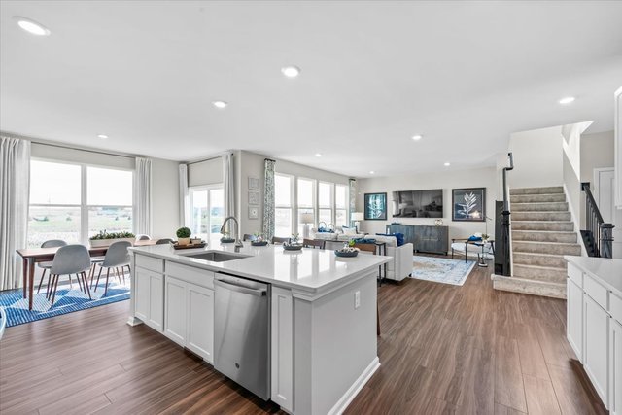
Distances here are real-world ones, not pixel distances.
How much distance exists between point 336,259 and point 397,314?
1762mm

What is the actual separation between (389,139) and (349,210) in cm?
502

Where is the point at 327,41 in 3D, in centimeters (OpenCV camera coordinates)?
(13, -131, 202)

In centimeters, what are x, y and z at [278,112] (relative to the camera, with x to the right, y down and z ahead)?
(-45, -131, 352)

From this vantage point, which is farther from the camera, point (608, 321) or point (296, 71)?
point (296, 71)

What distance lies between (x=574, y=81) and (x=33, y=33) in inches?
192

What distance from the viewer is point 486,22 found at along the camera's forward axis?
1.82 metres

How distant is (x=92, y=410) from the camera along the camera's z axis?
1774 millimetres

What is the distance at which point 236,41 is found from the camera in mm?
2033

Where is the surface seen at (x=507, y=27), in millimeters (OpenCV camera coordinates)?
(1437, -1312, 1867)

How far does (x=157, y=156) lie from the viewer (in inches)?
250

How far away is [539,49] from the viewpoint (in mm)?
2121

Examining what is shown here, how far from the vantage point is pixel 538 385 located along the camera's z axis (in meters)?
2.02

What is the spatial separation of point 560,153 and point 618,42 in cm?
542

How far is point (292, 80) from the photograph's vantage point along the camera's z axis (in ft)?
8.70

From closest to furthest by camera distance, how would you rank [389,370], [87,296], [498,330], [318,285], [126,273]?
[318,285] < [389,370] < [498,330] < [87,296] < [126,273]

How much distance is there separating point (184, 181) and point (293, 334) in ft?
21.0

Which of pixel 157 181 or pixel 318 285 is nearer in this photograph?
pixel 318 285

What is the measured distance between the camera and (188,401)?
185 cm

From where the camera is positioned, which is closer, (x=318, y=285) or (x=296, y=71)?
(x=318, y=285)

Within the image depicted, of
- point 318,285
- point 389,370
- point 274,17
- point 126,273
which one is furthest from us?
point 126,273

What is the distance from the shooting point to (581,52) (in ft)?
7.15

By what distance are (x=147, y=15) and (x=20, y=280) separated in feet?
18.3
